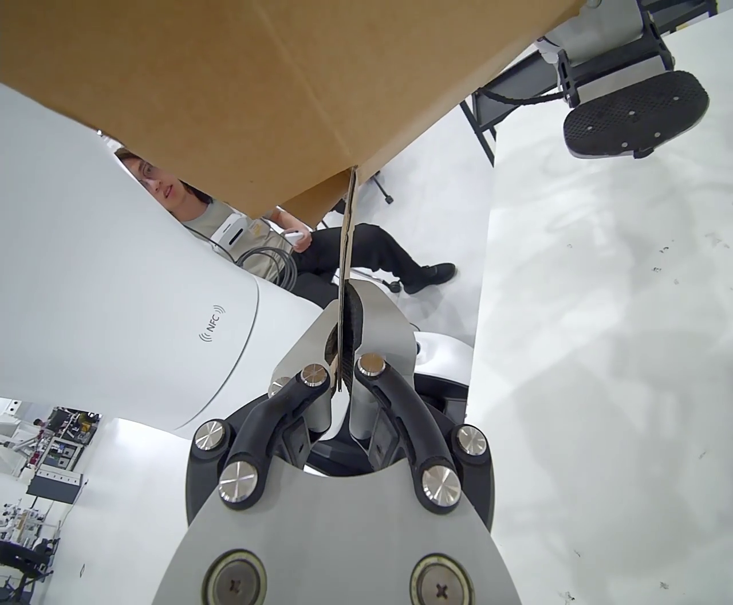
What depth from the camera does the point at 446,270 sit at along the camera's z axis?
1212mm

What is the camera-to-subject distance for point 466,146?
1.625m

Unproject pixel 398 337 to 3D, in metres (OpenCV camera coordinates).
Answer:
(0.018, 0.017, 0.097)

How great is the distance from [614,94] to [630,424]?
0.692 feet

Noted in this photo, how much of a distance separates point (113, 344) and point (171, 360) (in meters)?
0.046

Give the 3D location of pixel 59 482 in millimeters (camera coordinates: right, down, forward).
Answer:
(-2939, 1980, 2577)

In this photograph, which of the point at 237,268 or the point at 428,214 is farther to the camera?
the point at 428,214

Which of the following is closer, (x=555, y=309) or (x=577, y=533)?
(x=577, y=533)

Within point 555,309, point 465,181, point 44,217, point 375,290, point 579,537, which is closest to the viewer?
point 375,290

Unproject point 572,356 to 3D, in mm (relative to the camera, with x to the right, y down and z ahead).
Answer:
(193, 56, 219)

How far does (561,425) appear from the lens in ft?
0.660

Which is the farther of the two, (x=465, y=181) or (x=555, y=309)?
(x=465, y=181)

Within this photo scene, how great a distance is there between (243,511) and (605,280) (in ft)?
1.027

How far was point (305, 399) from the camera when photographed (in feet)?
0.257

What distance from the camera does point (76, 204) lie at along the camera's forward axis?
0.661 ft

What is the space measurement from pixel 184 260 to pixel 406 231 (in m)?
1.491

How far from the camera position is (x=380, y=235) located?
3.113ft

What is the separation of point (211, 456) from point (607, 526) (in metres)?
0.249

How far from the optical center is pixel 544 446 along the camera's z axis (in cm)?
20.3

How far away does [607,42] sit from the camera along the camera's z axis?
4.87 inches

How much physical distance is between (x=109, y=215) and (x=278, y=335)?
18.9 cm

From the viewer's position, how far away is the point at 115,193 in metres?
0.228

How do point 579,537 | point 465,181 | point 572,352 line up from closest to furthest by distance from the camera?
point 579,537
point 572,352
point 465,181
